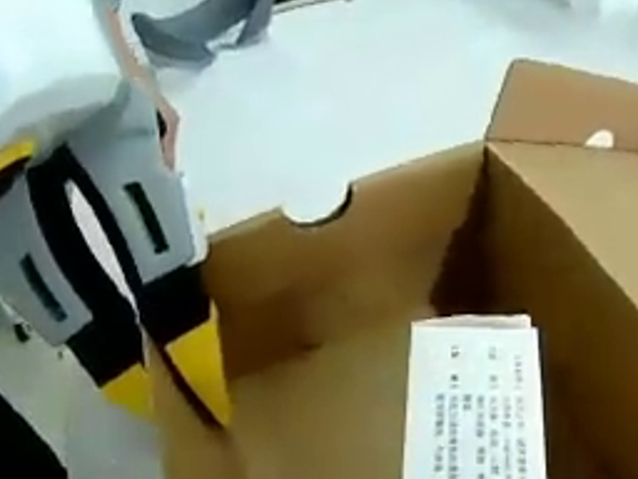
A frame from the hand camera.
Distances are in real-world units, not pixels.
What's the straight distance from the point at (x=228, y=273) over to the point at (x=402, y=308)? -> about 9.5 centimetres
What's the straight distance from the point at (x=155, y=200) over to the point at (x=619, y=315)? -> about 16.0 centimetres
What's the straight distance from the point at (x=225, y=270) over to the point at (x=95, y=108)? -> about 9.5 centimetres
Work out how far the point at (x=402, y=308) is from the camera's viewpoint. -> about 26.1 centimetres
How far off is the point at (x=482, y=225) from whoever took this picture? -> about 23.3 centimetres
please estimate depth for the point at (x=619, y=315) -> about 15.2 centimetres
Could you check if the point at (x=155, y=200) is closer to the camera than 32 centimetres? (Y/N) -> Y
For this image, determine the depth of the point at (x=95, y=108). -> about 13.5 centimetres
